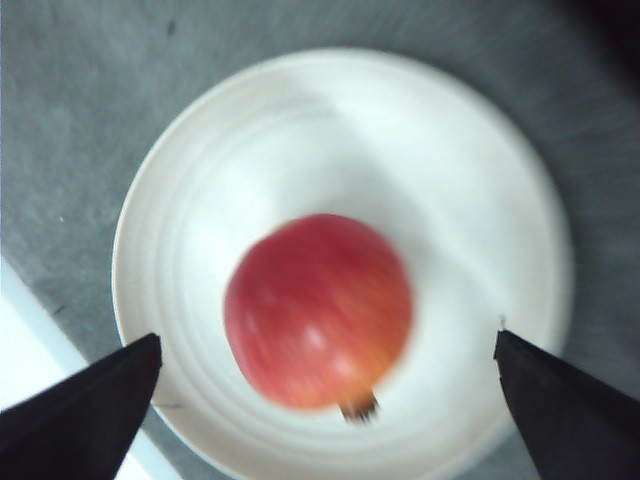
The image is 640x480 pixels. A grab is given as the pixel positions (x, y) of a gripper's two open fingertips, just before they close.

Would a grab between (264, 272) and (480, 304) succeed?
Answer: No

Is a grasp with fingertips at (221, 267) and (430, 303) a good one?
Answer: Yes

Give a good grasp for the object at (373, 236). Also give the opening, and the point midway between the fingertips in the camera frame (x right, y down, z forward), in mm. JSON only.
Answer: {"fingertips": [[234, 243], [409, 365]], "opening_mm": 90, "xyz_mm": [-3, 27, 191]}

